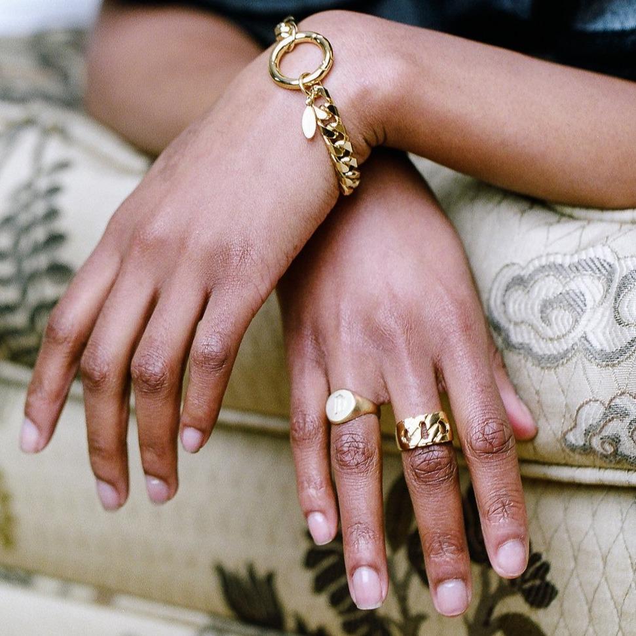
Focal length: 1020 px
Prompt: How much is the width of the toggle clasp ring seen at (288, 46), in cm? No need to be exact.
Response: Close to 2 centimetres.

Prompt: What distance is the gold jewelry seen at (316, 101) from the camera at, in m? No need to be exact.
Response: It's 0.32 metres away.

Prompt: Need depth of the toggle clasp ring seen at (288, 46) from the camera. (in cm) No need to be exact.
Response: Depth: 33 centimetres.

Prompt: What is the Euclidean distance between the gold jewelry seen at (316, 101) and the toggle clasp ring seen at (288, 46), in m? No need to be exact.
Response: About 0.02 metres apart.

